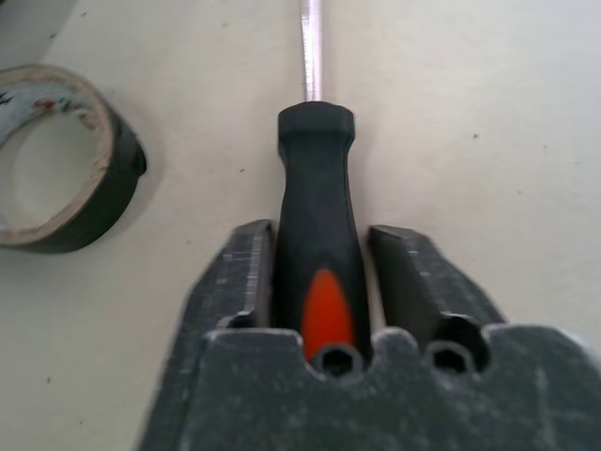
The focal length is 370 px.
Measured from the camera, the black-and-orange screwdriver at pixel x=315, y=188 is 9.5 centimetres away.
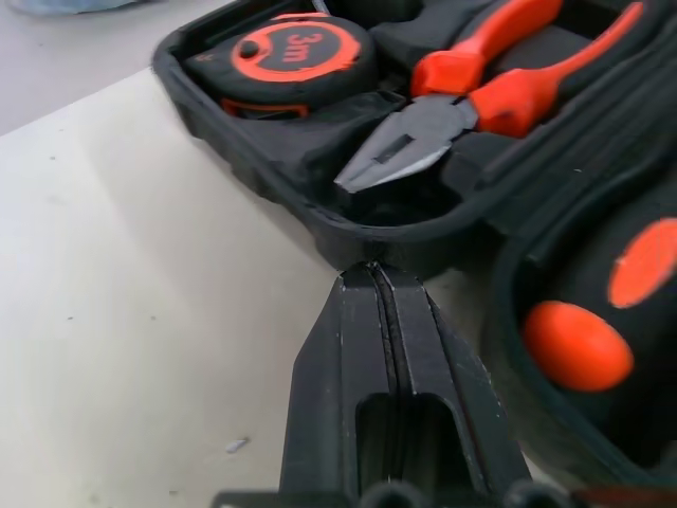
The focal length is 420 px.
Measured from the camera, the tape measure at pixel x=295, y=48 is 14.4 centimetres away.
